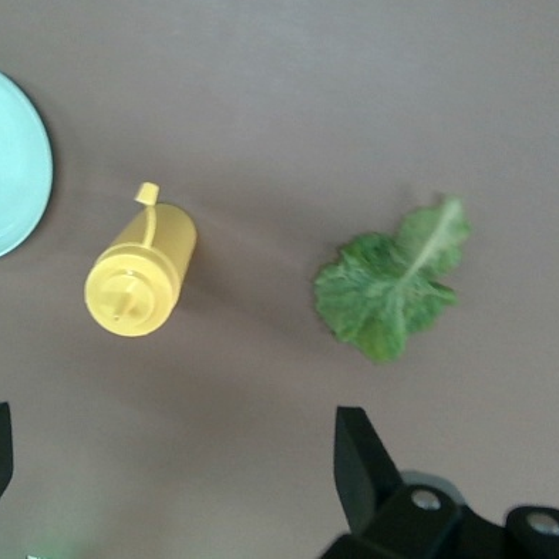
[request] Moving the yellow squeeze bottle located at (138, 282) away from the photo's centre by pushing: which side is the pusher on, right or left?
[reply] right
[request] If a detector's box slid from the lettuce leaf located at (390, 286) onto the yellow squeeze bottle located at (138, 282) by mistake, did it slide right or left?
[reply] left
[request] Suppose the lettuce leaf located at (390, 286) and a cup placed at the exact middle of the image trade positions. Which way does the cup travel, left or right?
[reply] right
